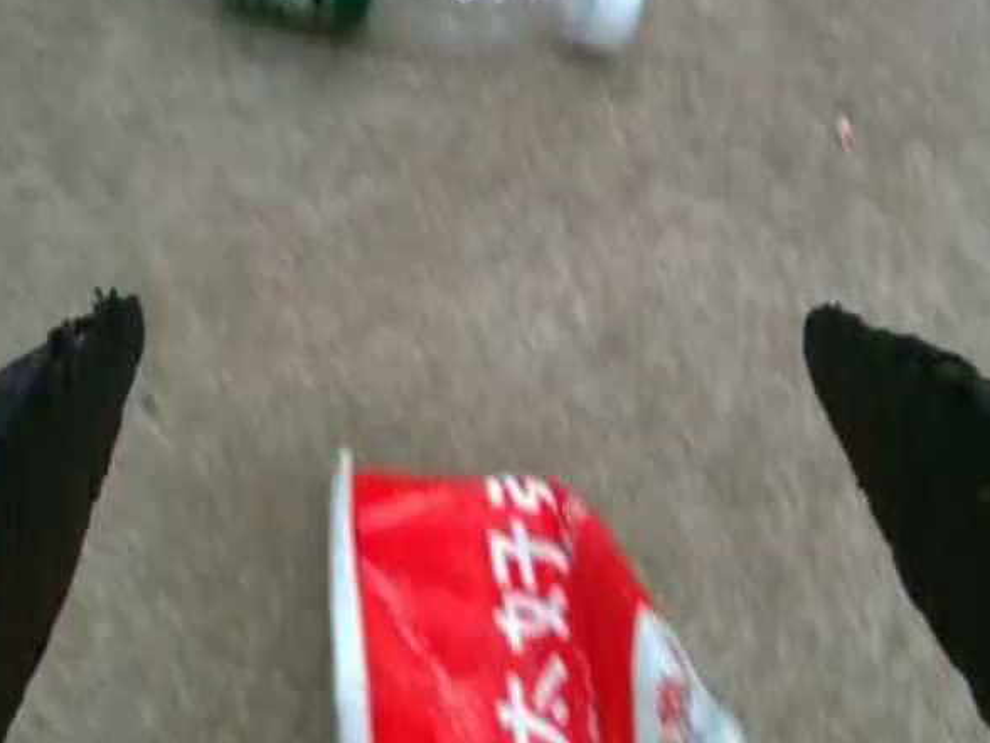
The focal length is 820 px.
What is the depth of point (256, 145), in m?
0.27
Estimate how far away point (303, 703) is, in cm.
19.7
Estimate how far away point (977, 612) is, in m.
0.09
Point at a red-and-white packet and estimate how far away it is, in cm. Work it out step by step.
Location: (526, 716)
Edges: (334, 656), (686, 656)
Apparent size = 686 - 334 = 352 px
Real size ≈ 7.6 cm
Depth = focal length · real size / apparent size = 820 · 7.6 / 352 = 17.7 cm
